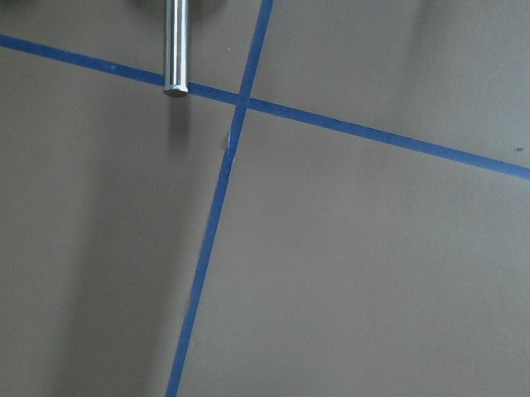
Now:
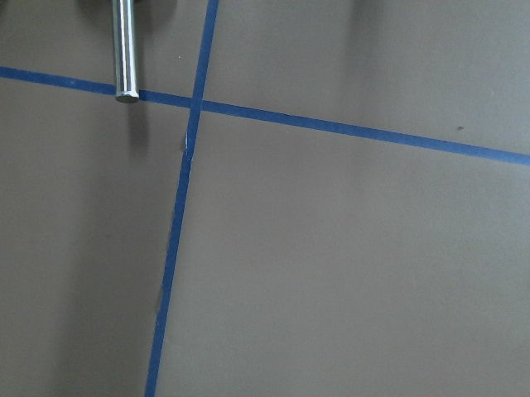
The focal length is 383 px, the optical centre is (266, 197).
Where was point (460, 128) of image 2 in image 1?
[520, 149]
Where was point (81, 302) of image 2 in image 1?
[107, 298]
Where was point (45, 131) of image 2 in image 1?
[82, 117]
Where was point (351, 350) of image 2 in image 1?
[381, 370]
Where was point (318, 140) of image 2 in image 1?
[368, 149]
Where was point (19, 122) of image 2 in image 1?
[54, 106]
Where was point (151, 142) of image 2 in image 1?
[192, 138]
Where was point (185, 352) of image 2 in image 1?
[211, 358]
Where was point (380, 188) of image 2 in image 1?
[428, 205]
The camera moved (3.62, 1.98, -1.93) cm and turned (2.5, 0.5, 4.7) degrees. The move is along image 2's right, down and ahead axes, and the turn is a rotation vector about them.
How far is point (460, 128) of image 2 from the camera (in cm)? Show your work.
In image 1: (520, 149)
Lens distortion: small
With the camera's turn undone = (520, 149) rotated by (-2.5, -0.5, -4.7) degrees = (510, 146)
Disparity in x = 510 − 460 = 50 px
Pixels from centre = 510 − 266 = 244 px
Depth = (focal length × move right − pixels from centre × move ahead) ÷ disparity = (383 × 3.62 − 244 × (-1.93)) ÷ 50 = (1386.46 − (-470.92)) ÷ 50 = 1857.38 ÷ 50 = 37.1 cm
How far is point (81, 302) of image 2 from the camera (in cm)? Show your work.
In image 1: (107, 298)
Lens distortion: small
With the camera's turn undone = (107, 298) rotated by (-2.5, -0.5, -4.7) degrees = (111, 330)
Disparity in x = 111 − 81 = 30 px
Pixels from centre = 111 − 266 = -155 px
Depth = (focal length × move right − pixels from centre × move ahead) ÷ disparity = (383 × 3.62 − (-155) × (-1.93)) ÷ 30 = (1386.46 − 299.15) ÷ 30 = 1087.31 ÷ 30 = 36.2 cm
